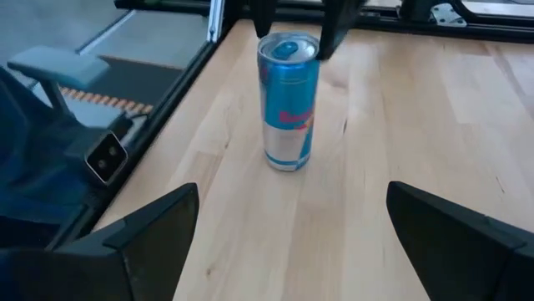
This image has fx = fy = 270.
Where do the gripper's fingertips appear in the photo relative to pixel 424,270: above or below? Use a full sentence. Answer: In the photo, the gripper's fingertips are above pixel 424,270.
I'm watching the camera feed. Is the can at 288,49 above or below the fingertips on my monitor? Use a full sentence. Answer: The can at 288,49 appears above the fingertips in the frame.
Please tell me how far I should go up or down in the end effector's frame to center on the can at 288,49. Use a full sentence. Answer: Relative to where the jaws point in the wrist view, the can at 288,49 is 5.4 cm up.
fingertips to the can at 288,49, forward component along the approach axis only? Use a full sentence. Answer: The forward offset of the can at 288,49 from the gripper's fingertips along the gripper's axis is 13.5 cm.
